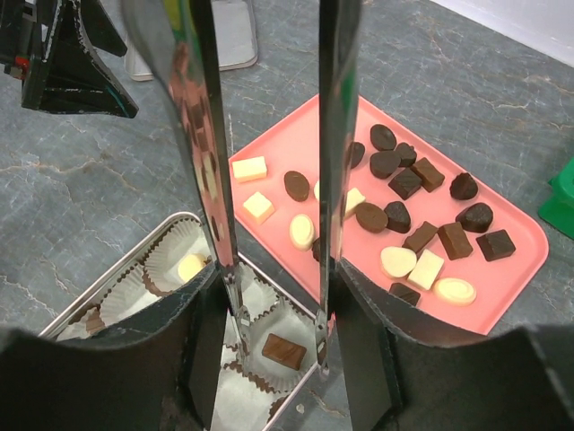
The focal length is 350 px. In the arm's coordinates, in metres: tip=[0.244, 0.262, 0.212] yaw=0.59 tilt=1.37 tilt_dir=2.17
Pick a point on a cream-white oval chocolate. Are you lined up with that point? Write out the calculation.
Cream-white oval chocolate: pixel (301, 229)
Spot straight below the gripper: (289, 339)
Gap right in the image ≈ 0.014 m
Gap up in the image ≈ 0.106 m
Image right, in the arm's axes = (cos(yaw), sin(yaw)) = (cos(0.59), sin(0.59)) = (0.831, 0.556)
Image up, in the arm's axes = (-sin(yaw), cos(yaw)) = (-0.556, 0.831)
Move = gap right · image right + gap up · image up = 0.014 · (0.831, 0.556) + 0.106 · (-0.556, 0.831) = (-0.047, 0.096) m
New position = tip + move = (0.244, 0.262) + (-0.047, 0.096) = (0.197, 0.358) m
Length of the move = √((-0.047)² + 0.096²) = 0.107 m
Lined up (within 0.02 m)? 0.107 ≥ 0.02, so no
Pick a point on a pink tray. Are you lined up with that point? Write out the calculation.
Pink tray: pixel (288, 145)
Spot straight below the gripper: (289, 339)
Gap right in the image ≈ 0.002 m
Gap up in the image ≈ 0.221 m
Image right, in the arm's axes = (cos(yaw), sin(yaw)) = (cos(0.59), sin(0.59)) = (0.831, 0.556)
Image up, in the arm's axes = (-sin(yaw), cos(yaw)) = (-0.556, 0.831)
Move = gap right · image right + gap up · image up = 0.002 · (0.831, 0.556) + 0.221 · (-0.556, 0.831) = (-0.121, 0.185) m
New position = tip + move = (0.244, 0.262) + (-0.121, 0.185) = (0.123, 0.447) m
Length of the move = √((-0.121)² + 0.185²) = 0.221 m
Lined up (within 0.02 m)? 0.221 ≥ 0.02, so no
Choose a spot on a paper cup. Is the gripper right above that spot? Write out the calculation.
Paper cup: pixel (128, 298)
Spot straight below the gripper: (289, 339)
Gap right in the image ≈ -0.147 m
Gap up in the image ≈ 0.036 m
Image right, in the arm's axes = (cos(yaw), sin(yaw)) = (cos(0.59), sin(0.59)) = (0.831, 0.556)
Image up, in the arm's axes = (-sin(yaw), cos(yaw)) = (-0.556, 0.831)
Move = gap right · image right + gap up · image up = -0.147 · (0.831, 0.556) + 0.036 · (-0.556, 0.831) = (-0.142, -0.052) m
New position = tip + move = (0.244, 0.262) + (-0.142, -0.052) = (0.102, 0.210) m
Length of the move = √((-0.142)² + (-0.052)²) = 0.151 m
Lined up (within 0.02 m)? 0.151 ≥ 0.02, so no
